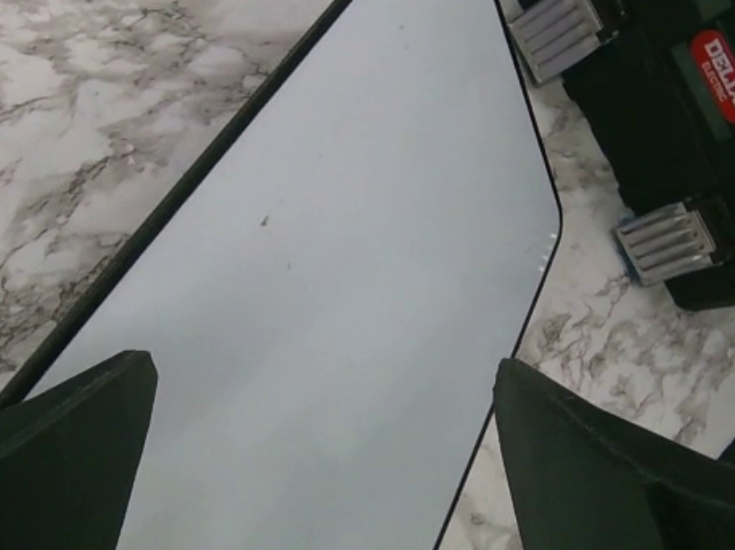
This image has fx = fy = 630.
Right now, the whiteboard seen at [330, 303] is 160 millimeters from the gripper tips.
